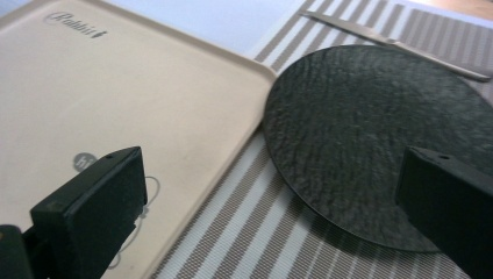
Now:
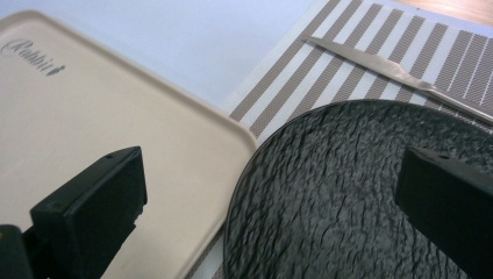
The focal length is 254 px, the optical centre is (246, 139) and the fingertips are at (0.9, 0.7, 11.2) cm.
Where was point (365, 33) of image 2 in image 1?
[346, 9]
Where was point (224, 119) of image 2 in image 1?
[251, 61]
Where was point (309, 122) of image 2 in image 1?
[314, 59]
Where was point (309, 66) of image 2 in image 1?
[307, 30]
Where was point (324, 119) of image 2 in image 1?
[325, 57]
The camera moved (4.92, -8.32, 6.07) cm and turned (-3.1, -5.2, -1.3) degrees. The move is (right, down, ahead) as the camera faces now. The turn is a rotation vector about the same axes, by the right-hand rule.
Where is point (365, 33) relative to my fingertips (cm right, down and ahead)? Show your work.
Match in image 1: (346, 9)
Lens distortion: small
Without the rotation = (346, 9) rotated by (3.1, 5.2, 1.3) degrees = (381, -12)
Parallax in y = -12 - 33 = -45 px
Pixels from centre = -12 - 139 = -151 px
Depth = (focal length × move down - pixels from centre × move ahead) / parallax = (254 × (-8.32) - (-151) × 6.07) / (-45) = (-2113.28 - (-916.57)) / (-45) = -1196.71 / (-45) = 26.6 cm
Right of the camera ≈ 12.7 cm
Down from the camera ≈ -11.2 cm
From the fingertips = (right, down, depth) - fingertips = (12.7, -11.2, 26.6) - (0.9, 0.7, 11.2) = (11.8, -11.9, 15.4) cm
Would closing now pinch that exact spot? no
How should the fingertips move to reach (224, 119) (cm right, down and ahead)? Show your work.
Match in image 1: (251, 61)
Lens distortion: small
Without the rotation = (251, 61) rotated by (3.1, 5.2, 1.3) degrees = (276, 46)
Parallax in y = 46 - 119 = -73 px
Pixels from centre = 46 - 139 = -93 px
Depth = (focal length × move down - pixels from centre × move ahead) / parallax = (254 × (-8.32) - (-93) × 6.07) / (-73) = (-2113.28 - (-564.51)) / (-73) = -1548.77 / (-73) = 21.2 cm
Right of the camera = (x - centre x) × depth / focal length = (224 - 246) × 21.2 / 254 = -1.8 cm
Down from the camera = (y - centre y) × depth / focal length = (119 - 139) × 21.2 / 254 = -1.7 cm
From the fingertips = (right, down, depth) - fingertips = (-1.8, -1.7, 21.2) - (0.9, 0.7, 11.2) = (-2.7, -2.4, 10.0) cm
Would closing now pinch that exact spot? no
